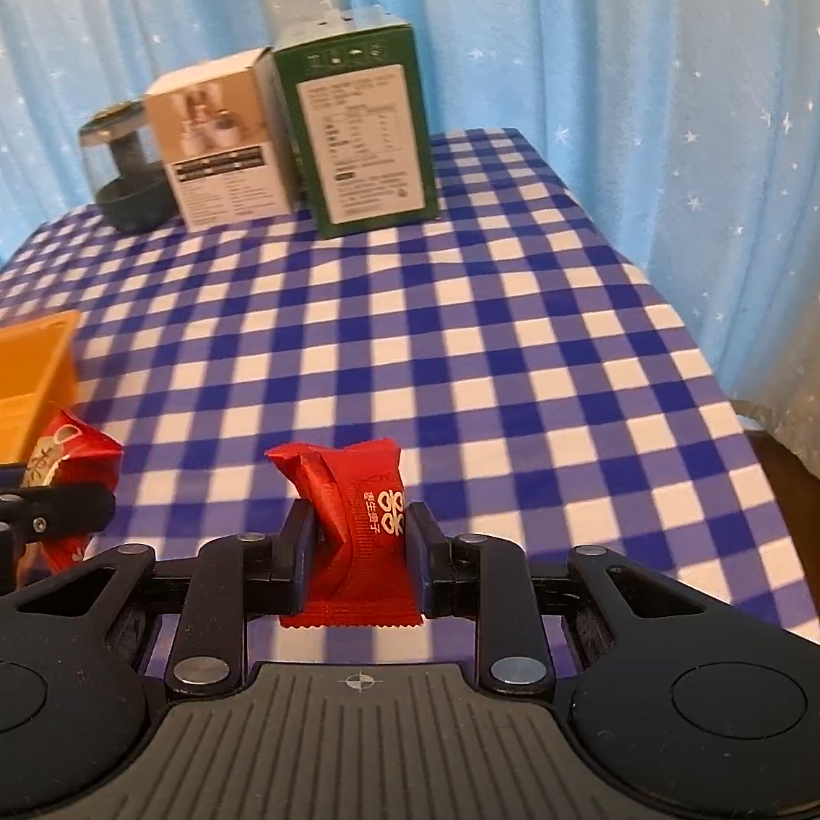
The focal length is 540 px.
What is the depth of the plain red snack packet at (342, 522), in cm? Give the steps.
Physical size ≈ 4.8 cm
Endpoints: (336, 449), (351, 625)
Apparent size = √((351 − 336)² + (625 − 449)²) = 177 px
Depth = focal length × physical size ÷ apparent size = 540 × 4.8 ÷ 177 = 14.6 cm
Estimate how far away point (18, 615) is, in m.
0.06
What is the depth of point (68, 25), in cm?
72.2
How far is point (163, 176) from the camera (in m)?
0.63
